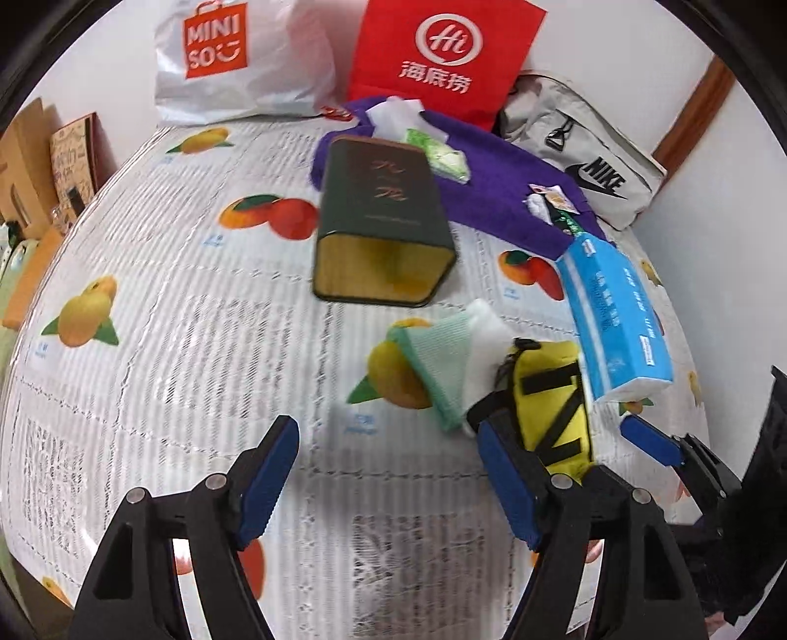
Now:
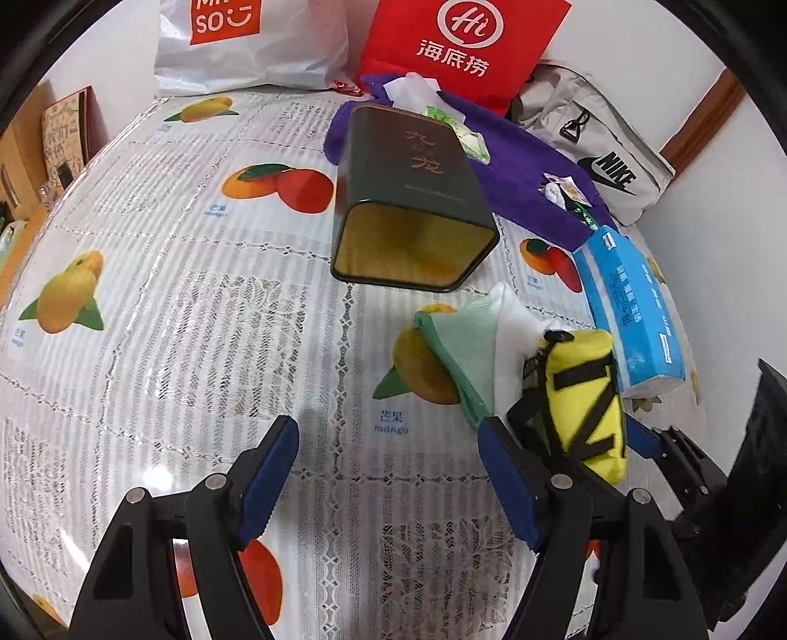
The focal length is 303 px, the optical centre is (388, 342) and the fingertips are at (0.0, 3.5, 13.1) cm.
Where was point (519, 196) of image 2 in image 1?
[498, 210]
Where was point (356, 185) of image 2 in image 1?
[326, 218]
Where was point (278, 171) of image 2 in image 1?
[268, 202]
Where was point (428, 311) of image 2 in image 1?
[402, 325]
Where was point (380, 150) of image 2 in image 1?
[349, 183]
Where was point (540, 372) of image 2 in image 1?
[509, 379]
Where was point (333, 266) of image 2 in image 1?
[314, 288]
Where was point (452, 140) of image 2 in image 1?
[422, 164]
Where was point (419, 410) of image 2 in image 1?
[388, 413]
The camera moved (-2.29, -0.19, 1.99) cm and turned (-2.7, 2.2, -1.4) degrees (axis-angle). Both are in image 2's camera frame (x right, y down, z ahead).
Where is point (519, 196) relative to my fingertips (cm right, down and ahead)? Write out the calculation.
In image 1: (498, 210)
Lens distortion: too large to triangulate
Depth by eye ≈ 23.1 cm
Right of the camera ≈ 11.8 cm
Down from the camera ≈ -13.1 cm
From the fingertips = (right, down, depth) - fingertips = (11.8, -13.1, 23.1) - (0.0, 3.5, 13.1) = (11.8, -16.6, 10.0) cm
If I closed now, would that point be between the fingertips? no
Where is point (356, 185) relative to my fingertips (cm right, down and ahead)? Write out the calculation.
In image 1: (326, 218)
Lens distortion: too large to triangulate
Depth by eye ≈ 12.3 cm
Right of the camera ≈ -1.4 cm
Down from the camera ≈ -7.0 cm
From the fingertips = (right, down, depth) - fingertips = (-1.4, -7.0, 12.3) - (0.0, 3.5, 13.1) = (-1.4, -10.5, -0.8) cm
If I closed now, would that point be between the fingertips? no
